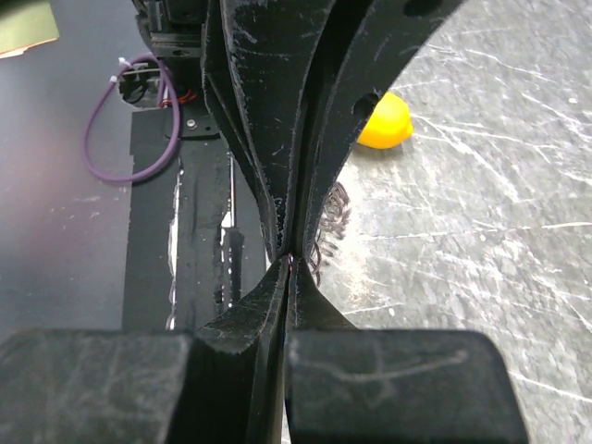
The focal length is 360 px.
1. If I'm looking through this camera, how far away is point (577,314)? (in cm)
39.5 cm
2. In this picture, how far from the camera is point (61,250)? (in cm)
40.9 cm
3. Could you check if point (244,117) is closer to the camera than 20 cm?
yes
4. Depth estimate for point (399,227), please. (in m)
0.428 m
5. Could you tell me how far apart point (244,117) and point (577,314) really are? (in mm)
455 mm
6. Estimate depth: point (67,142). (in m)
0.459 m
